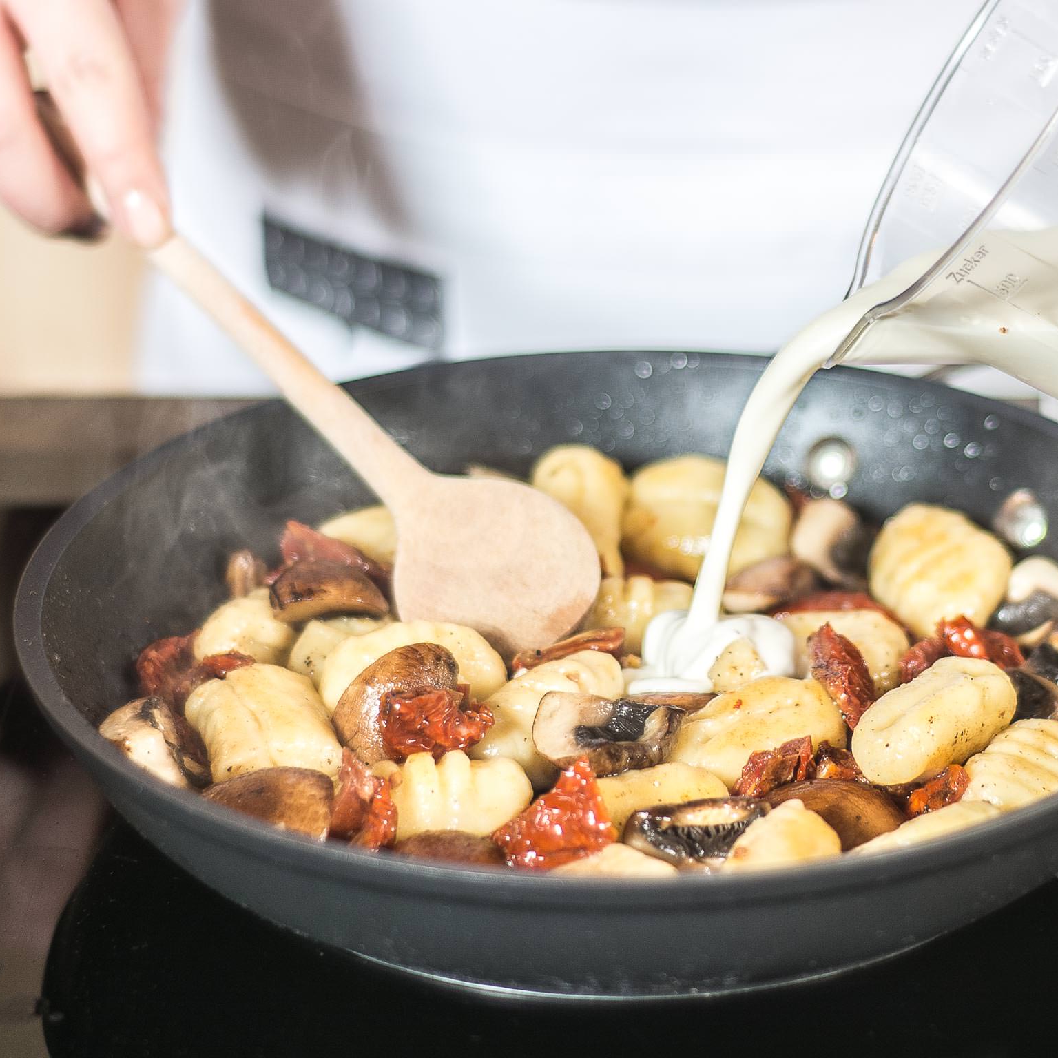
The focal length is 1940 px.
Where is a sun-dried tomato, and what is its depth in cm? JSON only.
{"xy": [558, 824], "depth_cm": 38.6}
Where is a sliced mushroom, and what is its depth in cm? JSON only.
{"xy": [605, 729], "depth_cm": 42.0}
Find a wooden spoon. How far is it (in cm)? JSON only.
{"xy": [432, 512], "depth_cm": 48.7}
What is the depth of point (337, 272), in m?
0.573
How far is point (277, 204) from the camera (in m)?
0.571
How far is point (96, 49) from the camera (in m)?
0.448
